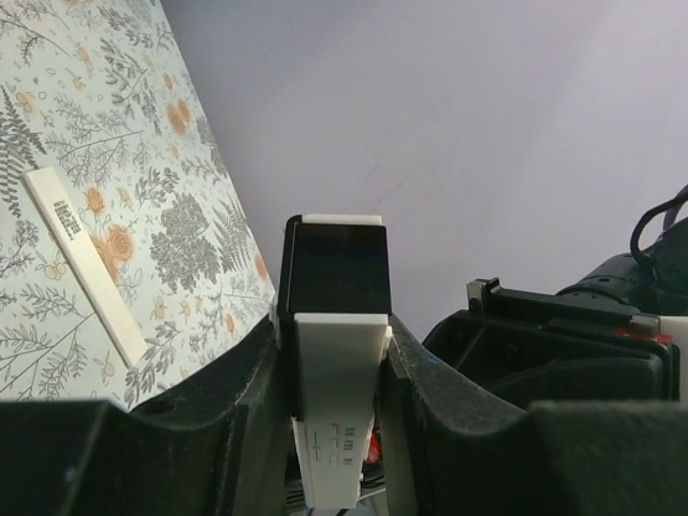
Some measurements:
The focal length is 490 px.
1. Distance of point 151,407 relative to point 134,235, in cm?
37.5 cm.
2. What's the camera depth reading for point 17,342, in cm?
26.6 cm.
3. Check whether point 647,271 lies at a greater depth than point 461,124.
No.
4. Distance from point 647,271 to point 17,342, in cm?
35.4 cm.
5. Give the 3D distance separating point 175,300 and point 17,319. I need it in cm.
17.8 cm.
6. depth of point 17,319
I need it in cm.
27.1 cm.
